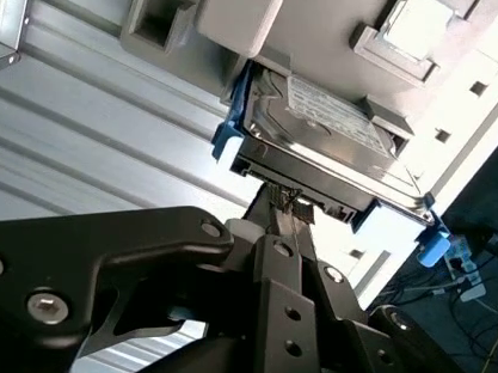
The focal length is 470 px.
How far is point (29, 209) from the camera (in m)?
0.401
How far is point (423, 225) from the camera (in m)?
0.215
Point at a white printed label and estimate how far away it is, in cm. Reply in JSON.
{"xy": [309, 103], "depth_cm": 26.6}
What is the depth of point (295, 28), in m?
0.310
